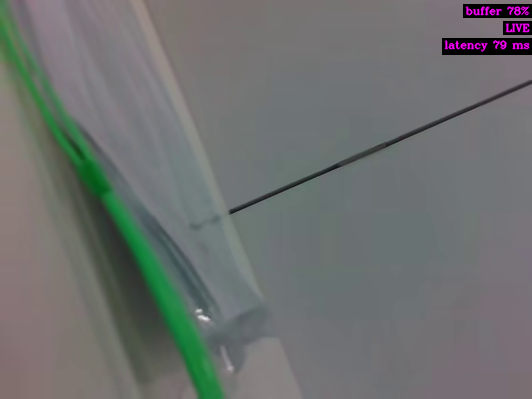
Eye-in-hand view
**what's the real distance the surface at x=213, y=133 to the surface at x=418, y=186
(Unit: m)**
0.190

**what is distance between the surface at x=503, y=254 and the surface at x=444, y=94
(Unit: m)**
0.153

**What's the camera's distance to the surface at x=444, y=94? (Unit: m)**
0.454

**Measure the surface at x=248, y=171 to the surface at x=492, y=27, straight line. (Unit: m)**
0.253

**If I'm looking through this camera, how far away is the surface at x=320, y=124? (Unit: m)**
0.455

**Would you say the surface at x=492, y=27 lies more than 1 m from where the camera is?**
No

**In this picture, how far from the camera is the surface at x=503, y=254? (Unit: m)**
0.454

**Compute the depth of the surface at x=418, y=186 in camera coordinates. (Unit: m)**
0.453

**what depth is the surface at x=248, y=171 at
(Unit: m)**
0.444

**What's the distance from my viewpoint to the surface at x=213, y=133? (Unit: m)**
0.446

